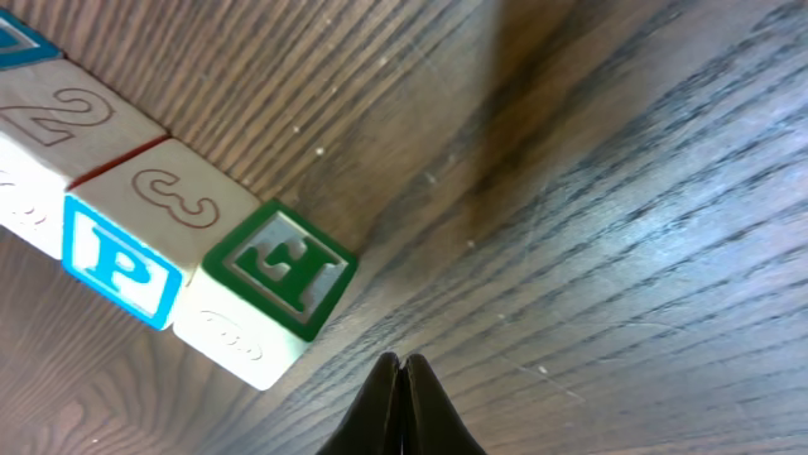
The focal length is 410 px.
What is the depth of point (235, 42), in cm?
8.8
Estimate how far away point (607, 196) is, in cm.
8.1
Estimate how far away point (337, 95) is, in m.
0.087
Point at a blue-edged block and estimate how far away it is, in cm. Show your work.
Position in the image: (107, 259)
Opposite edges: (65, 229), (173, 304)
Apparent span = sqrt((173 - 65)^2 + (304 - 229)^2) = 131 px
True span: about 3.0 cm
Depth = focal length * true span / apparent span = 410 * 3.0 / 131 = 9.4 cm
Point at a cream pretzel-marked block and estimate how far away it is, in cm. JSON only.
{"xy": [71, 128], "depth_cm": 9.4}
